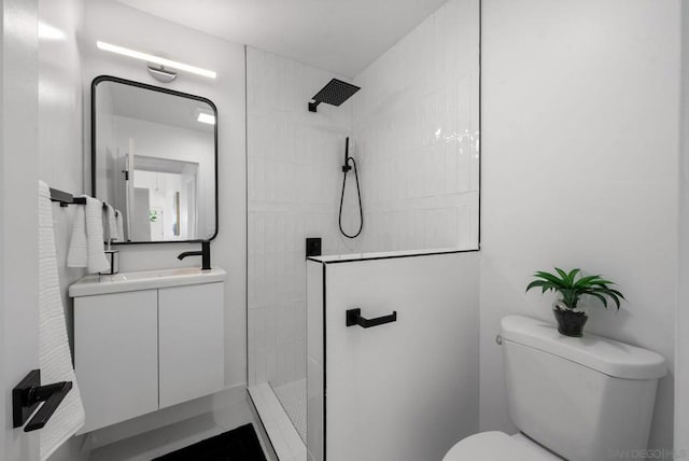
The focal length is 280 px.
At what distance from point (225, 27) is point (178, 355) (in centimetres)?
187

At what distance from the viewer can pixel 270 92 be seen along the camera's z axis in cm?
193

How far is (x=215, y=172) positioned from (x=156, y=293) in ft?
2.58

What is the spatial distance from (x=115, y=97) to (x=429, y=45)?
1.76 metres

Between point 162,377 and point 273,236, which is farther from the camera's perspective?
point 273,236

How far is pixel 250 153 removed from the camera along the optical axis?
186 cm

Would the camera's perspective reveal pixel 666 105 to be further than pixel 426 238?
No

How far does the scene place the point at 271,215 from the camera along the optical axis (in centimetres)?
194

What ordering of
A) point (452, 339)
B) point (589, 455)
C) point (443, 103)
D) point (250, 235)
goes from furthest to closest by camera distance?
point (250, 235) → point (443, 103) → point (452, 339) → point (589, 455)

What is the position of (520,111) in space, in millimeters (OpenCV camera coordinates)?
(755, -510, 1198)

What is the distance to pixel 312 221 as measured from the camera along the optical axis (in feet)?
6.89

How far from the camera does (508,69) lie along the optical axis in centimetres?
124

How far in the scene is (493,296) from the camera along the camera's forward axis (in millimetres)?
1302

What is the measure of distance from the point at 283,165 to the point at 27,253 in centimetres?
158

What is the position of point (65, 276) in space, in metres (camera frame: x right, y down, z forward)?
(-1.14, 0.19, 1.14)

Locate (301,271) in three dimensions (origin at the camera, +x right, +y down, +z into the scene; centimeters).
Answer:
(-31, 31, 207)

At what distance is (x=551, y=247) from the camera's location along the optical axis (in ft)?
3.64

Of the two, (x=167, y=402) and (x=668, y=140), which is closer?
(x=668, y=140)

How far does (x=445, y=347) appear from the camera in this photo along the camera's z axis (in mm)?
1226

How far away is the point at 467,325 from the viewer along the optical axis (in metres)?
1.31

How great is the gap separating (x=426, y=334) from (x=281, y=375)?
4.14 feet

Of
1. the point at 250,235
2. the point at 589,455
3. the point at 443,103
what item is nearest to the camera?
the point at 589,455

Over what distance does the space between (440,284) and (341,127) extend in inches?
60.4
